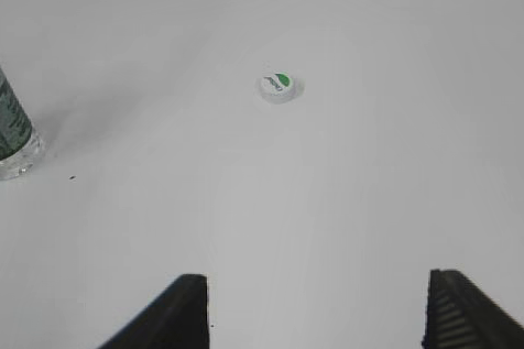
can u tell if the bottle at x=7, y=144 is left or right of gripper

Left

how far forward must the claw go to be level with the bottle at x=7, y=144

~29.5 cm

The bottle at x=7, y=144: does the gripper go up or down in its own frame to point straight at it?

Down

